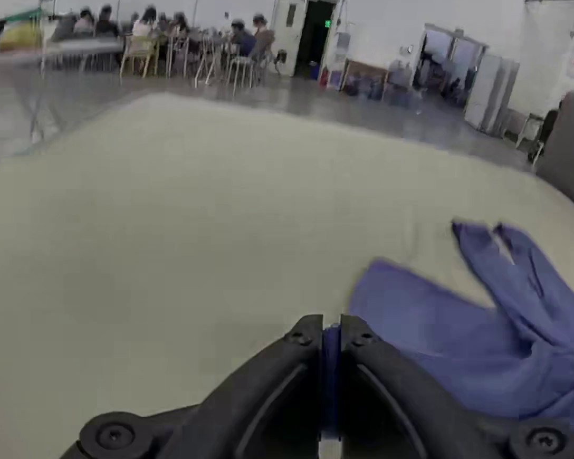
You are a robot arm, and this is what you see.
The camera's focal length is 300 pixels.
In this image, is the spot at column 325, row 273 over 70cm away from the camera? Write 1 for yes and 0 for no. 0
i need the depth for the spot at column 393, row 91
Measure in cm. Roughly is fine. 569cm from the camera.
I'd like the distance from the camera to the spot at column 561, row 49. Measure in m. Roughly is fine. About 4.66m.
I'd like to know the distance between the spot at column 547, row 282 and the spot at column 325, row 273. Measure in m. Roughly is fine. About 0.43m, straight-line.
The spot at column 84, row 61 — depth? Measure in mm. It's 4596mm away.
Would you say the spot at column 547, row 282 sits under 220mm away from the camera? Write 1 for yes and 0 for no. 0
